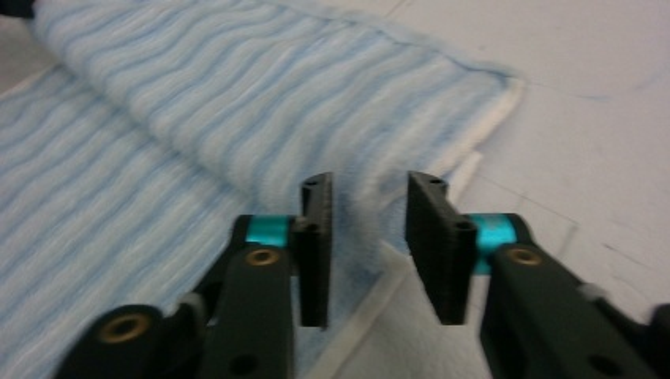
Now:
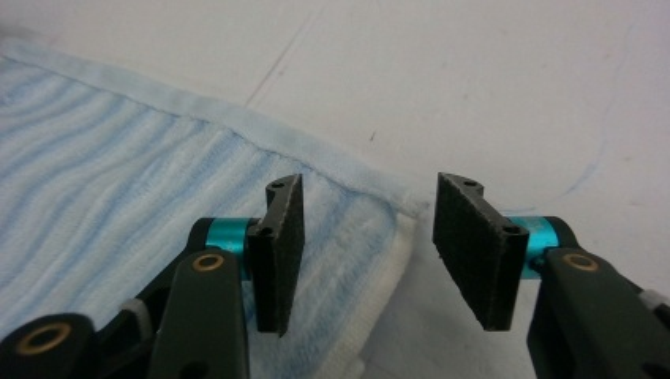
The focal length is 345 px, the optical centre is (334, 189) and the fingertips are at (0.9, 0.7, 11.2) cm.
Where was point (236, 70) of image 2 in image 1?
out of view
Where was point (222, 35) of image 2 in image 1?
out of view
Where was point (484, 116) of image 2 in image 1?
[572, 40]
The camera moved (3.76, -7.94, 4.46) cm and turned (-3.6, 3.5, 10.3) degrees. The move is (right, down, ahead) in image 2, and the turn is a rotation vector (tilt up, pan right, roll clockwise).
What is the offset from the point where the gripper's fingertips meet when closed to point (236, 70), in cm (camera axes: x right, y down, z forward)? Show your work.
Match in image 1: out of view, so can't triangulate
Estimated depth ≈ 16.4 cm
Right of the camera = (x − centre x) × depth ÷ focal length = (236 − 334) × 16.4 ÷ 345 = -4.7 cm
Down from the camera = (y − centre y) × depth ÷ focal length = (70 − 189) × 16.4 ÷ 345 = -5.7 cm
From the fingertips = (right, down, depth) − fingertips = (-4.7, -5.7, 16.4) − (0.9, 0.7, 11.2) = (-5.6, -6.4, 5.2) cm
Between the fingers? no
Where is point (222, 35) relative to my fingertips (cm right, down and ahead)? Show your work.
Match in image 1: out of view, so can't triangulate
Estimated depth ≈ 17.7 cm
Right of the camera = (x − centre x) × depth ÷ focal length = (222 − 334) × 17.7 ÷ 345 = -5.7 cm
Down from the camera = (y − centre y) × depth ÷ focal length = (35 − 189) × 17.7 ÷ 345 = -7.9 cm
From the fingertips = (right, down, depth) − fingertips = (-5.7, -7.9, 17.7) − (0.9, 0.7, 11.2) = (-6.6, -8.6, 6.5) cm
Between the fingers? no
